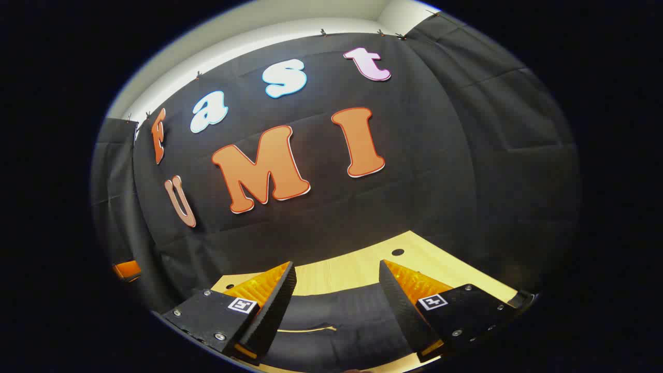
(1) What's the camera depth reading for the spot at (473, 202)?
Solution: Somewhere near 574 mm.
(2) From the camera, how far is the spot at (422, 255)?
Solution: The camera is 498 mm from the spot at (422, 255).
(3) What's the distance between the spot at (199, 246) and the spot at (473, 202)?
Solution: Approximately 1387 mm.
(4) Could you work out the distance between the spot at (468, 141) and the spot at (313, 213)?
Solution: The distance is about 746 mm.
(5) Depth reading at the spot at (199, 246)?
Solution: The camera is 605 mm from the spot at (199, 246).
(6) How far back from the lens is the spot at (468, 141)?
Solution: Depth: 499 mm.
